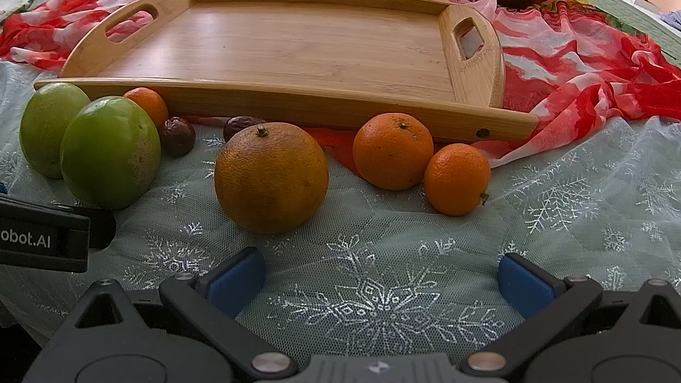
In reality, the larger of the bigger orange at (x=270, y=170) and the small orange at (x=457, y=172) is the bigger orange.
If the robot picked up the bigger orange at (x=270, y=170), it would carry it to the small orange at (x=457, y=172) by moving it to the right in the frame.
